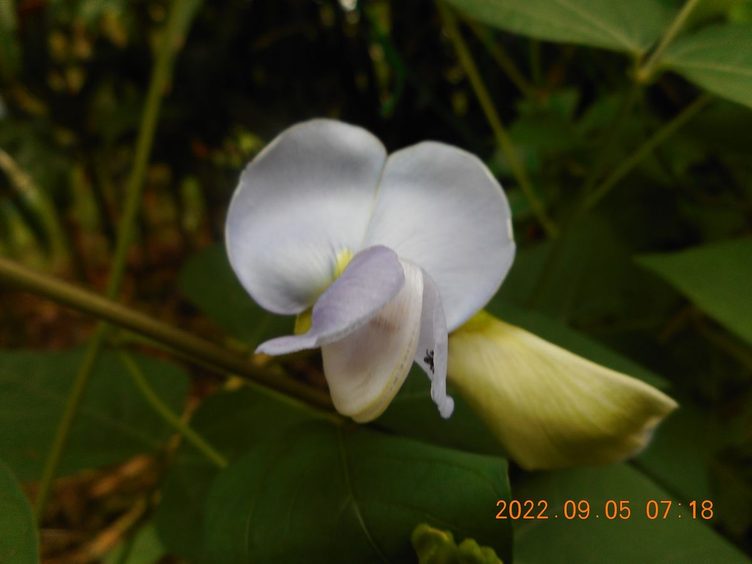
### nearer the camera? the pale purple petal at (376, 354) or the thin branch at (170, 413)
The pale purple petal.

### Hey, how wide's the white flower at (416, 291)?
Approx. 0.026 m.

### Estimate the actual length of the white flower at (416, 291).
Approx. 0.045 m.

